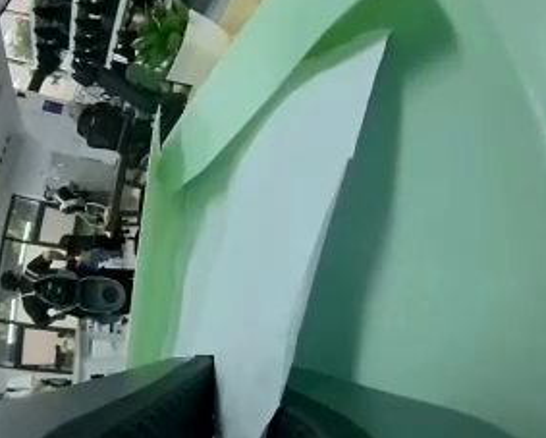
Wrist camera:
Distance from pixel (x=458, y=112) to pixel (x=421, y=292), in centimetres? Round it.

5 cm

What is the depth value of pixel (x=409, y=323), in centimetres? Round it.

8 cm

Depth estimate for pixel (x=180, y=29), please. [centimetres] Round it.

21 cm

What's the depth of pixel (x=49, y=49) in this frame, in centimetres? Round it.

221 cm

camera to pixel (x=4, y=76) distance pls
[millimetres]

3137 mm

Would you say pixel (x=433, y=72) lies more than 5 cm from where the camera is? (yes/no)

yes

